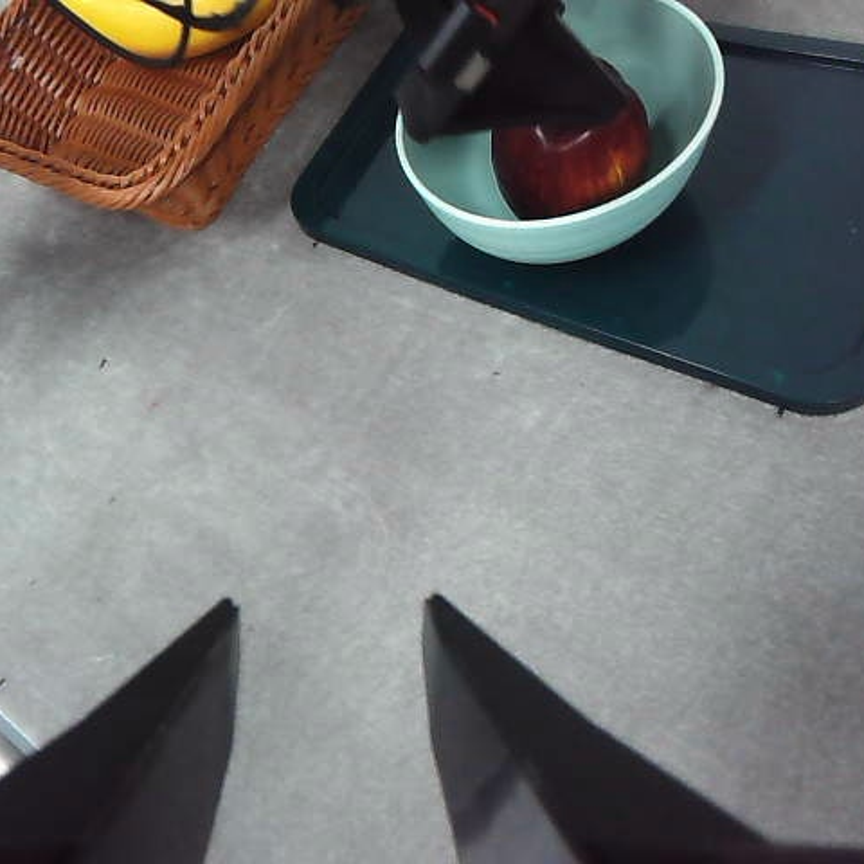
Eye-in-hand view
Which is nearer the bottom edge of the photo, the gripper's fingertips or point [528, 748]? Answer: point [528, 748]
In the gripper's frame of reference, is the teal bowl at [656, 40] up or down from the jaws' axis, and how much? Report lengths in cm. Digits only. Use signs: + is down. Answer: -9.9
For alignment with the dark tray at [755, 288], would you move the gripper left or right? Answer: right
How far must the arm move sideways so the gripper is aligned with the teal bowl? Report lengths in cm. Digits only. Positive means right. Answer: 12.8
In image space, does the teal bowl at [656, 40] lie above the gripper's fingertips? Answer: yes
